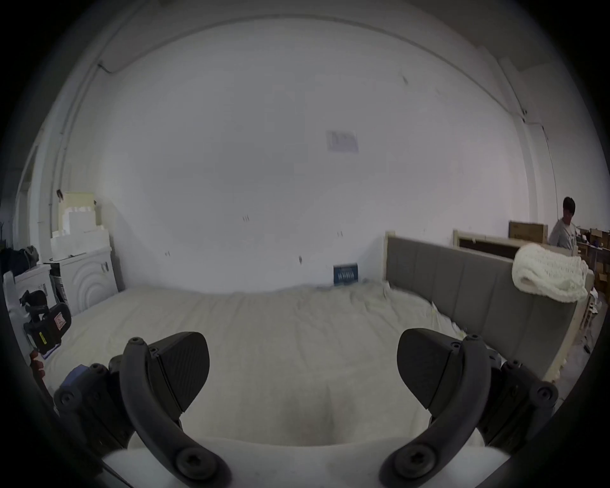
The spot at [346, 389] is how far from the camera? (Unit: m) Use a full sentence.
The spot at [346, 389] appears at a camera distance of 0.37 m.
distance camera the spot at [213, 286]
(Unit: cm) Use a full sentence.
Seen from the camera, the spot at [213, 286] lies at a depth of 114 cm.
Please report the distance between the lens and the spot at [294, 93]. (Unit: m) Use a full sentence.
The spot at [294, 93] is at a depth of 1.02 m.
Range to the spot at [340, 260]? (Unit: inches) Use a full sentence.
The spot at [340, 260] lies at roughly 48 in from the camera.
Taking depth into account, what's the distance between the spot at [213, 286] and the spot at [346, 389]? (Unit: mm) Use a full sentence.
The distance separating the spot at [213, 286] and the spot at [346, 389] is roughly 1090 mm.
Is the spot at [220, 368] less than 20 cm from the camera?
no
